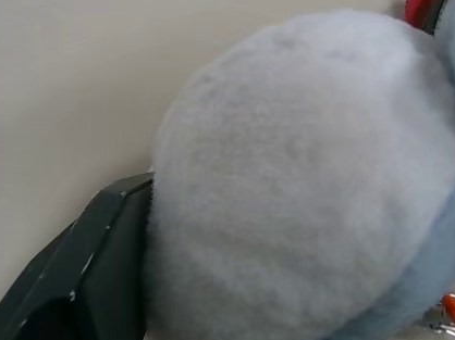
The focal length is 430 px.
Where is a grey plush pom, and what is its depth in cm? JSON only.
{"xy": [306, 179], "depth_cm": 6.8}
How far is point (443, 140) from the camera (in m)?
0.070
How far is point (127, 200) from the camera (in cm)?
7.5
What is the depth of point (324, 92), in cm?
7.2
